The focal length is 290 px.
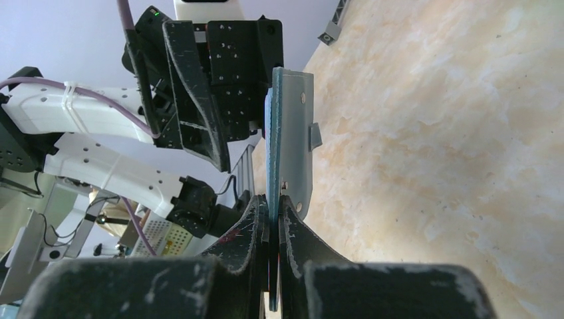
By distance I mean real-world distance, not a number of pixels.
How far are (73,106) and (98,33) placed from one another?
1.319ft

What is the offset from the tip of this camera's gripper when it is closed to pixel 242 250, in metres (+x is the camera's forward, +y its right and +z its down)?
(-0.070, -0.007, 0.004)

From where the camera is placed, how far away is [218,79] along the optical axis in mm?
240

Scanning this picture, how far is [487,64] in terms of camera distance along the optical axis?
0.24 metres

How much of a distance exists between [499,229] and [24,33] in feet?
2.94

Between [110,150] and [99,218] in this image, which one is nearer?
[110,150]

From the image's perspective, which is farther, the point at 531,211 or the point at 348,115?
the point at 348,115

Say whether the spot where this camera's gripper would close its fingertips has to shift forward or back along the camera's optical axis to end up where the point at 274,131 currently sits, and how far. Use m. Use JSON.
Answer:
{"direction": "back", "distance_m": 0.028}

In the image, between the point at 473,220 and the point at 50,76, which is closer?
the point at 473,220

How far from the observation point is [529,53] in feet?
0.70

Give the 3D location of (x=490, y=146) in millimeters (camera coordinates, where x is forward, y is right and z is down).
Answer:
(209, 153, -11)

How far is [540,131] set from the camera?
184 millimetres

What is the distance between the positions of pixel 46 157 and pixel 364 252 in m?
0.45

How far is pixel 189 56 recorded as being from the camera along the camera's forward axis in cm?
21.3

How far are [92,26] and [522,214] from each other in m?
0.81

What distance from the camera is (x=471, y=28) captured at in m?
0.27

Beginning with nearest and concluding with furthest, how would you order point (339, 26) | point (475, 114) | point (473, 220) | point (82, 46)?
point (473, 220) → point (475, 114) → point (339, 26) → point (82, 46)

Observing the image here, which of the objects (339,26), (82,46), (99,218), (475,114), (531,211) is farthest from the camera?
(99,218)

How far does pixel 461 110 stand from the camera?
24.5cm

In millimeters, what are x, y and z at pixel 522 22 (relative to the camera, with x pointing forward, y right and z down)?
(229, 193, -112)

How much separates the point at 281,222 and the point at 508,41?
256 millimetres

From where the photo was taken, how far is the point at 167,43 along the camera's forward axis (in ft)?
0.70

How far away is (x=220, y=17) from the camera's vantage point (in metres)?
0.24

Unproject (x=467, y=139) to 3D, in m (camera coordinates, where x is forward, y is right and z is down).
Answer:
(0.228, 0.148, -0.017)

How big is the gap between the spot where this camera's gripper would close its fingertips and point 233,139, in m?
0.13

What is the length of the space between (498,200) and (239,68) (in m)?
0.21

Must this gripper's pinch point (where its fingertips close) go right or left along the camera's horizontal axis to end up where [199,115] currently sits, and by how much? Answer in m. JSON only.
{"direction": "left", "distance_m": 0.063}
